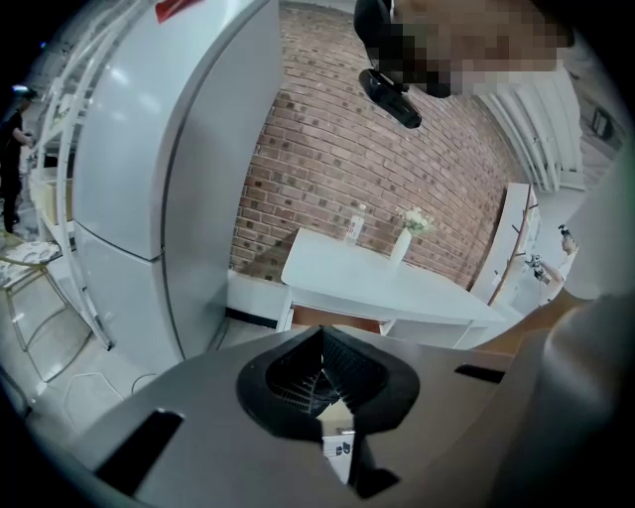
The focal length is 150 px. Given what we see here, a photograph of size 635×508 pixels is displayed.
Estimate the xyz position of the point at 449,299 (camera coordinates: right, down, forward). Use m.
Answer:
(0.573, 0.205, 0.516)

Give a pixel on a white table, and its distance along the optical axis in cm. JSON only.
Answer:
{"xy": [388, 282], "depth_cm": 45.8}

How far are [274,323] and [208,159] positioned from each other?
988 millimetres

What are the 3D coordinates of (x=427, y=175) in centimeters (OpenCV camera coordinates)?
(69.6, -49.6, 77.7)

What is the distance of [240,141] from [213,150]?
182 millimetres

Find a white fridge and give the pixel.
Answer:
(149, 149)

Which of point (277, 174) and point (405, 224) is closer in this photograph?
point (277, 174)

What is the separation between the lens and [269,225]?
0.794 metres

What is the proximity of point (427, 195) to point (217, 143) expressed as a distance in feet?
3.656

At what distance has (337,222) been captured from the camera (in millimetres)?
828

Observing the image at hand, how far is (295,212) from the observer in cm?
78.8

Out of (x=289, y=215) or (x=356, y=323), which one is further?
(x=289, y=215)

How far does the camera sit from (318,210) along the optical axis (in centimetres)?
79.7

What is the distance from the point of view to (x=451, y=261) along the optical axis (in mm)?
1011

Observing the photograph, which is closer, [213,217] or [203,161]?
[203,161]

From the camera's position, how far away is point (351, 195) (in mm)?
787

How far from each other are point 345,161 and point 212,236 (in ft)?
2.393

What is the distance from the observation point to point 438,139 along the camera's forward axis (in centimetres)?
69.9

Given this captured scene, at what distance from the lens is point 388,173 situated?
2.495 ft
